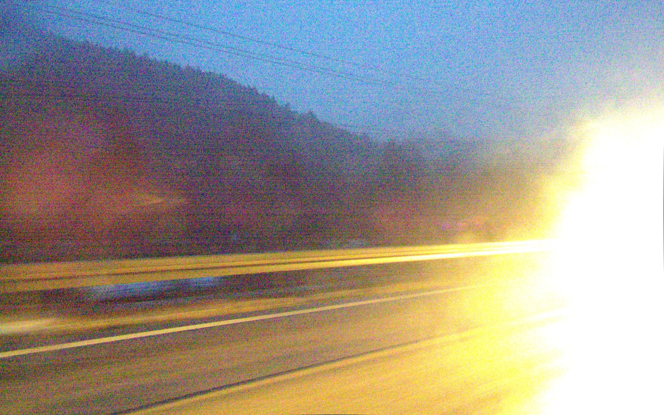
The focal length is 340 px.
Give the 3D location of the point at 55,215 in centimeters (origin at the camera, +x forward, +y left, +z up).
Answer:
(1494, 1225, -25)

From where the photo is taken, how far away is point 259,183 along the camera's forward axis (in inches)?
755

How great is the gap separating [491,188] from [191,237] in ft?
90.0

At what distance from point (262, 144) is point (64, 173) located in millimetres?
9744

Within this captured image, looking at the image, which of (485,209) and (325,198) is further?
(325,198)

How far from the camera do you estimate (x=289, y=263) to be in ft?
18.5

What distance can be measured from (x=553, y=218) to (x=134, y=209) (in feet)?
121

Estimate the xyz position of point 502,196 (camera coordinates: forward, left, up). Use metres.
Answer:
(31.85, -15.68, 1.23)

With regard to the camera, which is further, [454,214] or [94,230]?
[454,214]

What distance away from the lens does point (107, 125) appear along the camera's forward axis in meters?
38.4

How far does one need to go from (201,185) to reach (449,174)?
2636 cm

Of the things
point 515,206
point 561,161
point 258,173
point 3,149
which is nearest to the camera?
point 3,149

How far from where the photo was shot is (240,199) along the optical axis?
19.0 metres

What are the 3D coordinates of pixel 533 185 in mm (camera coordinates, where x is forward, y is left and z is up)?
(35861, -20949, 2460)

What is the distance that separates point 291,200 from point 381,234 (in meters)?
6.48

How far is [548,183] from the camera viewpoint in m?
38.2

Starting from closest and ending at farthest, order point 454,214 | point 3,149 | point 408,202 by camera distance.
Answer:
point 3,149
point 408,202
point 454,214

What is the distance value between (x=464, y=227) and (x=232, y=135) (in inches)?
801

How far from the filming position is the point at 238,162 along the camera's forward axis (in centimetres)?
1824

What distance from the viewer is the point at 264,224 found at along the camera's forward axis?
71.2 feet

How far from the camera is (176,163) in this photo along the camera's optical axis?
58.0ft

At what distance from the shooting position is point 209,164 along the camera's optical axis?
1858cm

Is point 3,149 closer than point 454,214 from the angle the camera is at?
Yes
